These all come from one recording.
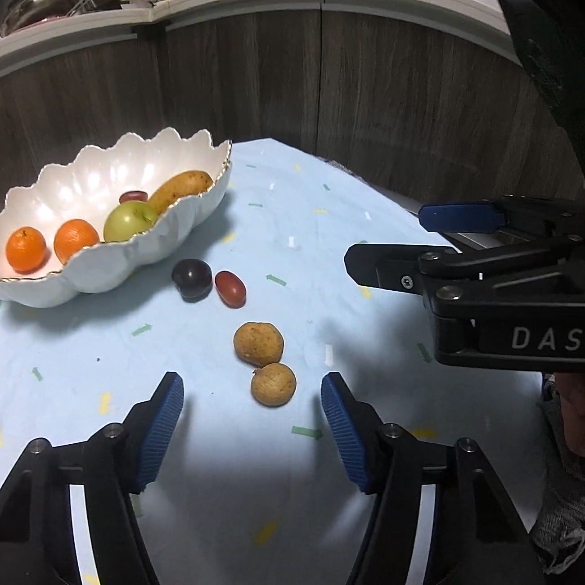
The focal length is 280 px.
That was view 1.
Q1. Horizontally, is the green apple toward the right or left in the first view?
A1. Left

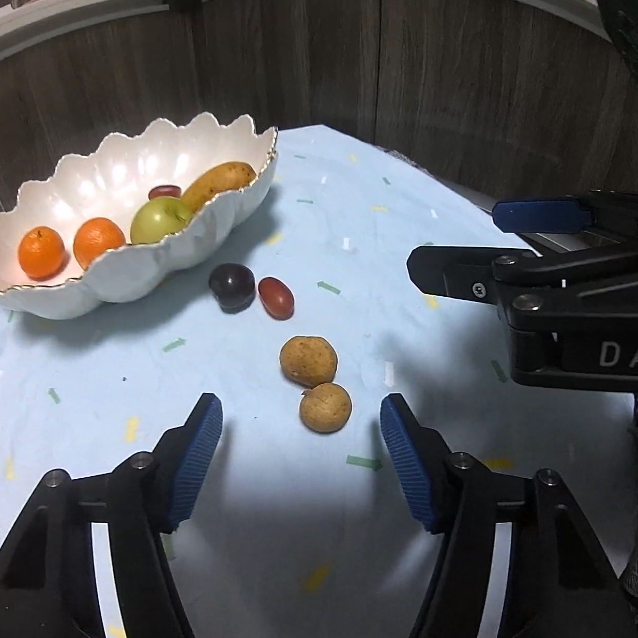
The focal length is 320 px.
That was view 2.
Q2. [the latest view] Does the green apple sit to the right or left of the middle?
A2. Left

